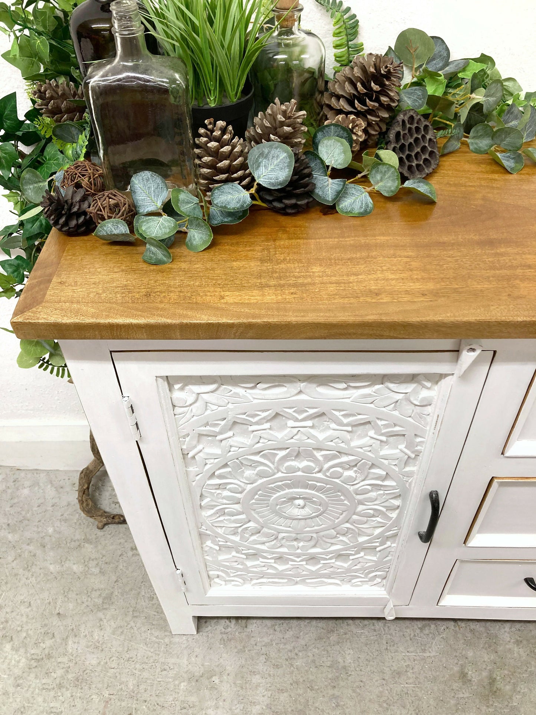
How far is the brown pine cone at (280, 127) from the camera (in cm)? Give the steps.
Edges: (246, 130), (307, 130)
Real size ≈ 6.7 cm
Size in the image = 307 − 246 = 61 px
Focal length ≈ 540 px
Distance from the camera = focal length × real size ÷ size in the image = 540 × 6.7 ÷ 61 = 59.3 cm
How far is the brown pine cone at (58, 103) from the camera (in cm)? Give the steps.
Edges: (32, 96), (83, 96)
Real size ≈ 6.5 cm
Size in the image = 83 − 32 = 51 px
Distance from the camera = focal length × real size ÷ size in the image = 540 × 6.5 ÷ 51 = 68.8 cm
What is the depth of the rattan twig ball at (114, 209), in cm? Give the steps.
Edges: (86, 210), (135, 210)
Real size ≈ 5.3 cm
Size in the image = 135 − 86 = 49 px
Distance from the camera = focal length × real size ÷ size in the image = 540 × 5.3 ÷ 49 = 58.4 cm
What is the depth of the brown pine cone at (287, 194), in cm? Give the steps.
Edges: (307, 160), (267, 206)
Real size ≈ 7.0 cm
Size in the image = √((307 − 267)² + (206 − 160)²) = 61 px
Distance from the camera = focal length × real size ÷ size in the image = 540 × 7.0 ÷ 61 = 62.0 cm
